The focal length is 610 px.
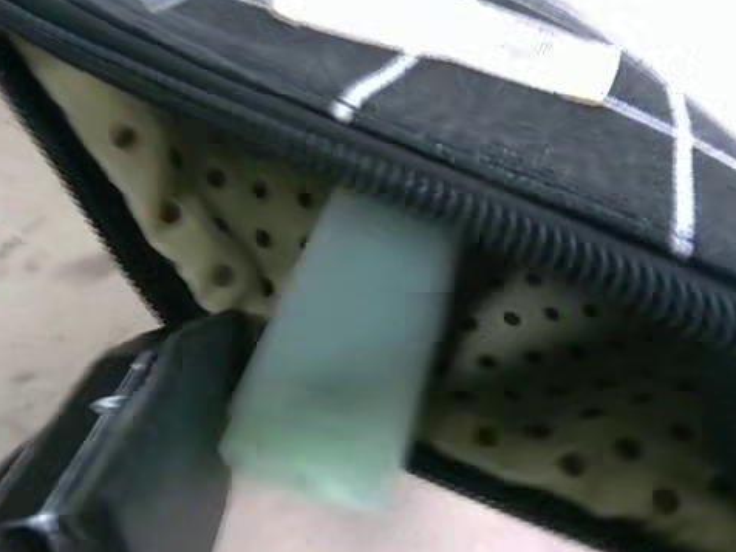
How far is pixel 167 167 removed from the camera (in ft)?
0.301

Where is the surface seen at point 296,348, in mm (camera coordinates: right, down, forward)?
(-9, 9, 76)

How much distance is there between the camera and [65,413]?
0.205 ft

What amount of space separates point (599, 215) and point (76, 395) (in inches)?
2.22

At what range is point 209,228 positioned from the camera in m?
0.093

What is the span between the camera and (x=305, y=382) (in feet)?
0.244

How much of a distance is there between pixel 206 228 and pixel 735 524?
0.082m

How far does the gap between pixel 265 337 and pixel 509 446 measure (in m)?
0.040

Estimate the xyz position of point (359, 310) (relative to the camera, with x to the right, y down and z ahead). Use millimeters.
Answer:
(-1, 4, 76)

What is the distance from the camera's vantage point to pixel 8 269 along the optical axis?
13.9 cm

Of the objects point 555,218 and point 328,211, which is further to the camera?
point 328,211

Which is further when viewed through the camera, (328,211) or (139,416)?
(328,211)

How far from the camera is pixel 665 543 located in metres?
0.078

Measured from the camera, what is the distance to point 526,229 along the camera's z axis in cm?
5.8

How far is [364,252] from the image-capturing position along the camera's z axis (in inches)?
3.06

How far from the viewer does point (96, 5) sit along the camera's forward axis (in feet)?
0.224

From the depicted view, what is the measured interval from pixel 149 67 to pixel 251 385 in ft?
0.126

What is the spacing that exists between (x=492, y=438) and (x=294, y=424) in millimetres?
33

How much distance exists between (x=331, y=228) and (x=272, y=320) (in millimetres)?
14

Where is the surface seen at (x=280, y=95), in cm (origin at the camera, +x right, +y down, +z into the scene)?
(-0.9, -1.9, 6.3)

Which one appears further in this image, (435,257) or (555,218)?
(435,257)
